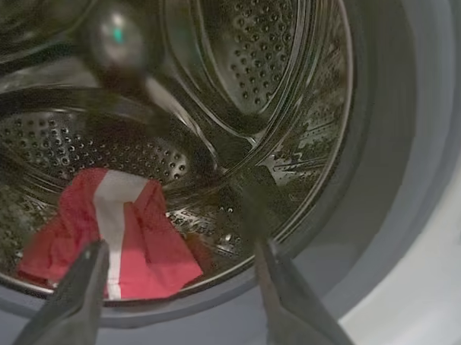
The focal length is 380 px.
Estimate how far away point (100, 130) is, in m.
0.534
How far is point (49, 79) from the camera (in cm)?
47.8
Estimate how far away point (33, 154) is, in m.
0.543
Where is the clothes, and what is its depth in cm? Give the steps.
Pixel: (148, 245)
Edge pixels: (50, 219), (194, 255)
Span in the image = sqrt((194 - 50)^2 + (255 - 219)^2) = 148 px
Real span: about 13.6 cm
Distance from the camera = focal length * real span / span in the image = 380 * 13.6 / 148 = 34.9 cm
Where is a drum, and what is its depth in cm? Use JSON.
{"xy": [239, 57], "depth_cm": 50.4}
